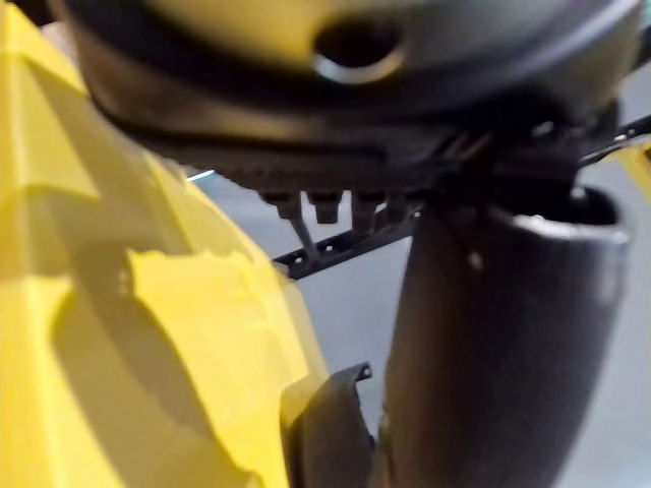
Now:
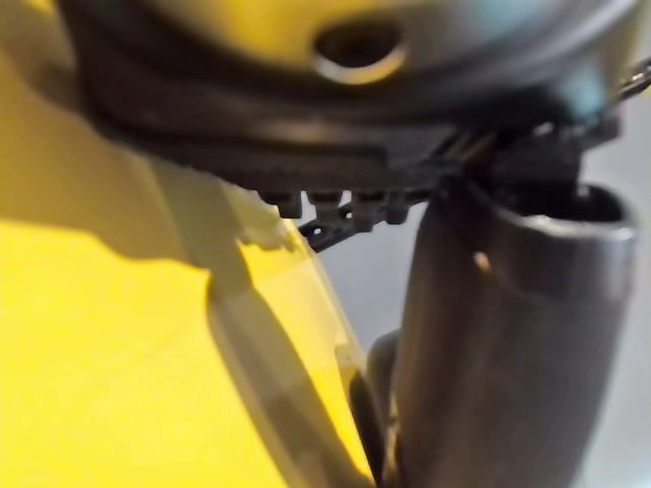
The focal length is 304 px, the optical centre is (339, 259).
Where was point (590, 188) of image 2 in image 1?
on the gripper
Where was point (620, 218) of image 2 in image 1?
on the gripper
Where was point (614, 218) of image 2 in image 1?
on the gripper
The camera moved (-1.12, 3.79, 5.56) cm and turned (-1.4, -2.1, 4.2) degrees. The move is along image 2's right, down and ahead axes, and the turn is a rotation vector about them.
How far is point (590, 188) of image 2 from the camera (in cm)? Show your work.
Same point in image 1: it moves with the camera, so can't triangulate
Estimated depth ~ 5.4 cm
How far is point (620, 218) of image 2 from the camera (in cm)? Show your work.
Same point in image 1: it moves with the camera, so can't triangulate
Estimated depth ~ 4.7 cm
